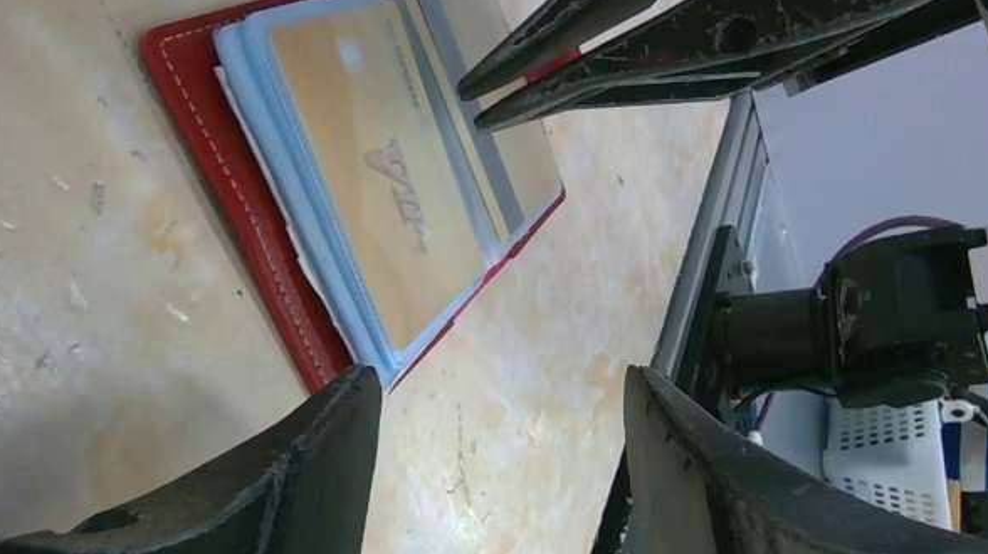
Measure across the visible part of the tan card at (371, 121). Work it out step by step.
True size ~ 8.5 cm
Edge pixels: (330, 15), (444, 310)
Apparent size = sqrt((444 - 330)**2 + (310 - 15)**2) = 316 px
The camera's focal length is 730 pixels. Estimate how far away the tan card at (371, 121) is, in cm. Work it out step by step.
Depth = focal length * true size / apparent size = 730 * 8.5 / 316 = 19.6 cm
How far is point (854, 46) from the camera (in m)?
0.181
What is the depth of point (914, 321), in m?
0.371
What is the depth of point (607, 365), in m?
0.335
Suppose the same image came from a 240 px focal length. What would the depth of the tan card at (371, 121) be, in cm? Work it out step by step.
Depth = focal length * true size / apparent size = 240 * 8.5 / 316 = 6.5 cm
